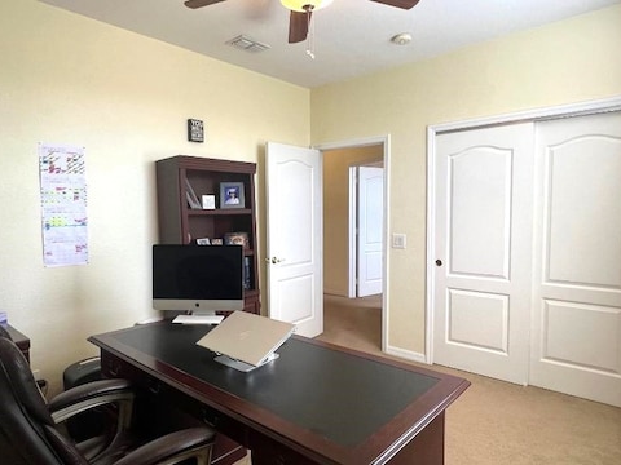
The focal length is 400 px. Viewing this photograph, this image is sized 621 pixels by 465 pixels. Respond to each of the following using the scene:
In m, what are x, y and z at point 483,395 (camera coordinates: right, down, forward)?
(1.23, 1.18, 2.96)

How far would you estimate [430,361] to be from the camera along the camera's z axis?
3.55 meters

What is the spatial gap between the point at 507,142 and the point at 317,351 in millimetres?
2330

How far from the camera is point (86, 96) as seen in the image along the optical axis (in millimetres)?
2500

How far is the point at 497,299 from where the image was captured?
10.6ft

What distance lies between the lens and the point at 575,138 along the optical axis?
2876 mm

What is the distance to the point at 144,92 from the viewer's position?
2814 millimetres

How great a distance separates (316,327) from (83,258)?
2.42 metres

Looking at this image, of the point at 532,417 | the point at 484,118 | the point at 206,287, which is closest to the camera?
the point at 206,287

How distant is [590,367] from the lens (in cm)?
289

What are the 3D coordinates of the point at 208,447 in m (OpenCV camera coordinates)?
(-0.31, 0.66, 1.20)

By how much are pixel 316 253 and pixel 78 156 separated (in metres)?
2.36

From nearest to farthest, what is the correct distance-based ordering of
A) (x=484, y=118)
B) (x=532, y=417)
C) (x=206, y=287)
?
(x=206, y=287)
(x=532, y=417)
(x=484, y=118)

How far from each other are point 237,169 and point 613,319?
2810mm

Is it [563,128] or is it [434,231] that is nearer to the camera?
[563,128]

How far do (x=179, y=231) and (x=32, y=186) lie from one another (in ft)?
3.02

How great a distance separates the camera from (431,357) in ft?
11.6

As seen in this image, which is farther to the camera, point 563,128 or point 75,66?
point 563,128

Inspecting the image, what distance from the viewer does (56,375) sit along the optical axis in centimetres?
240

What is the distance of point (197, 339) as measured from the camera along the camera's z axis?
6.16 feet

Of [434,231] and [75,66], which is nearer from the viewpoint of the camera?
[75,66]

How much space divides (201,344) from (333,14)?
2.17 meters

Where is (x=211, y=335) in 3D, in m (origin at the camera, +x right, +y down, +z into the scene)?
(-0.42, 0.44, 1.66)
